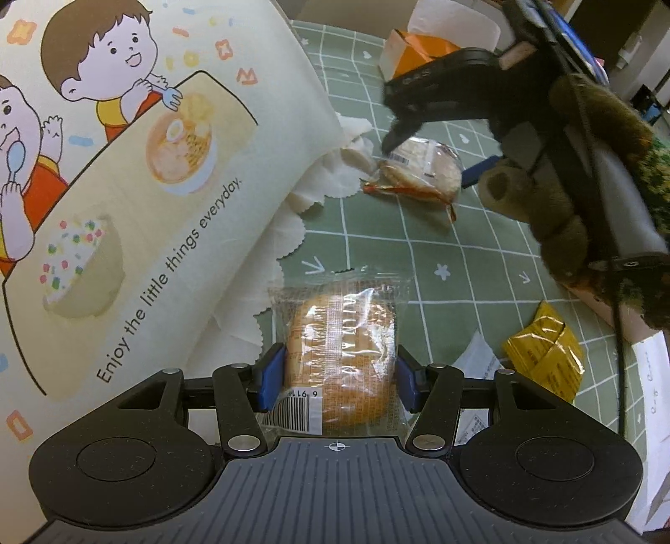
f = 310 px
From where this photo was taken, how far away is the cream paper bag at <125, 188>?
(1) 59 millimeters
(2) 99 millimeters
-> (2)
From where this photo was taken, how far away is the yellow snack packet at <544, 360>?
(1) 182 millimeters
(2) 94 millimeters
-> (1)
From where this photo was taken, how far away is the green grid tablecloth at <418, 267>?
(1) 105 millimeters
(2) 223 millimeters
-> (2)
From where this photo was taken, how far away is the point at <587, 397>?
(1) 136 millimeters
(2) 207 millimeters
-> (2)
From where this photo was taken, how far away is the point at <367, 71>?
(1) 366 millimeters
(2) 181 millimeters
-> (1)
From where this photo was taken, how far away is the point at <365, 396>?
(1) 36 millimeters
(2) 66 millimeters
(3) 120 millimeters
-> (3)
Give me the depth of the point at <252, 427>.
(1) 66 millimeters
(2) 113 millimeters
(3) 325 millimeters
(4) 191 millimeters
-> (1)
